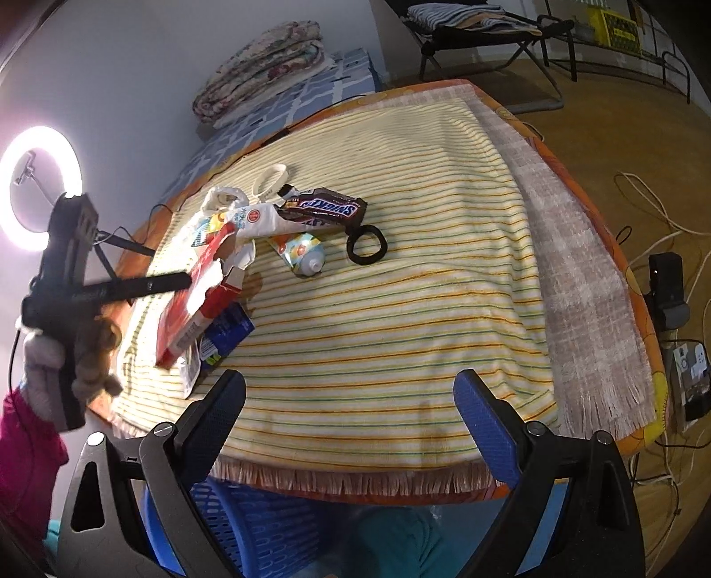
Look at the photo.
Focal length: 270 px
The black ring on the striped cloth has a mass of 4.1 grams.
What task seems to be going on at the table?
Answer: Someone seems to be using hand-held grippers to handle or sort a pile of small items on the table.
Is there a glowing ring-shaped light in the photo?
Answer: Yes, a glowing ring-shaped light is on the left.
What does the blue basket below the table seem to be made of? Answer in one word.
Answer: Plastic
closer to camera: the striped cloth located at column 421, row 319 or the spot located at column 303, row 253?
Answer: the striped cloth
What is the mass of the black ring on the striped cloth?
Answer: The black ring has a mass of 4.1 grams.
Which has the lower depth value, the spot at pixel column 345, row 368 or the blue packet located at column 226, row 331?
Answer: the spot at pixel column 345, row 368
